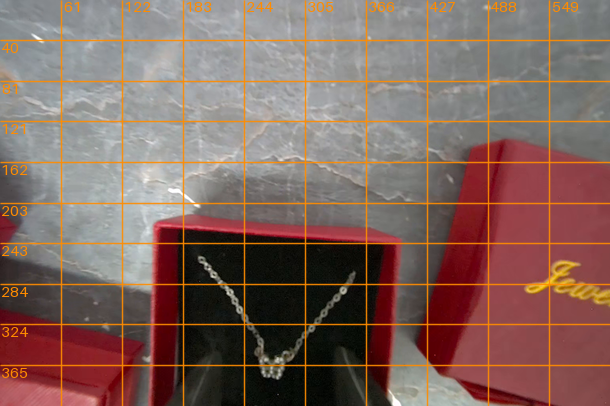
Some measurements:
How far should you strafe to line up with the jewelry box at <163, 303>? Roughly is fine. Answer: 4 cm to the left
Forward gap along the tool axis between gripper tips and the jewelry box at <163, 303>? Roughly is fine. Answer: 1 cm
